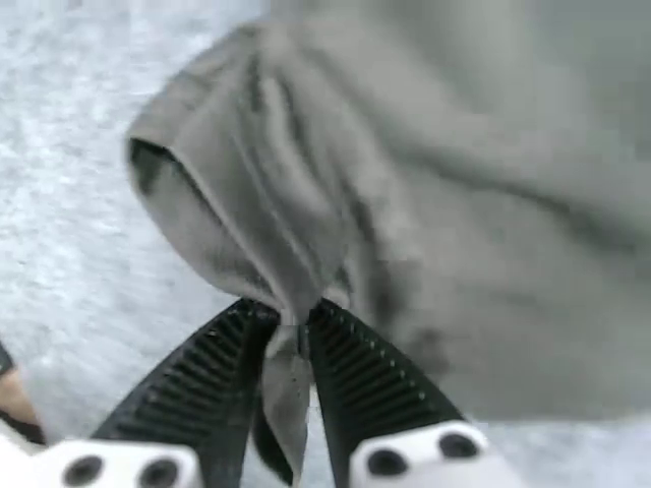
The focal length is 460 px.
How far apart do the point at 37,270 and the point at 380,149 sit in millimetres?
118

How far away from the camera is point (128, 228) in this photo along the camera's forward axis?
13.9cm

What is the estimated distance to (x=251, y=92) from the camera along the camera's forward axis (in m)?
0.110

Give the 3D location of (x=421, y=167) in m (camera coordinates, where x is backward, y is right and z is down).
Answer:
(-0.118, 0.026, -0.018)

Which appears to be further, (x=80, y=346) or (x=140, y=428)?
(x=80, y=346)

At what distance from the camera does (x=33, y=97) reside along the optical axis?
12.2cm

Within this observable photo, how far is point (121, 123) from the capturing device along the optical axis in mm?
124

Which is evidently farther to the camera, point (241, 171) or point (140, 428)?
point (241, 171)

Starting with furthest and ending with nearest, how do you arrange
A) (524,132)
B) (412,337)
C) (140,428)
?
(412,337) → (524,132) → (140,428)

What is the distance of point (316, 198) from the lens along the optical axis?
119 millimetres

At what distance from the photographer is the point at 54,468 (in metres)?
0.072

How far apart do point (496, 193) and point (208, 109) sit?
7.5 centimetres

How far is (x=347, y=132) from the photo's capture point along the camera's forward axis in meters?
0.114

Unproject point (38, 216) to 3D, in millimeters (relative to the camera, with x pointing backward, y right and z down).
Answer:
(-140, -85, -6)

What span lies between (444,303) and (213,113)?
0.082 metres

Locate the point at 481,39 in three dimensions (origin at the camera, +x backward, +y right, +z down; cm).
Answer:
(-10.1, 3.5, -4.3)

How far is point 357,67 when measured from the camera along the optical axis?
10.7cm

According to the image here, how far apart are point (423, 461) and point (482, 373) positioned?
7.8 centimetres

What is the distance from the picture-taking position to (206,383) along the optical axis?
9.3 centimetres

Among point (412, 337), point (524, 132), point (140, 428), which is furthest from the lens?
point (412, 337)

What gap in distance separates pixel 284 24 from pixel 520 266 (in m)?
0.088

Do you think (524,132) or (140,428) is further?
(524,132)

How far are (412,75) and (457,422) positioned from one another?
0.075 m
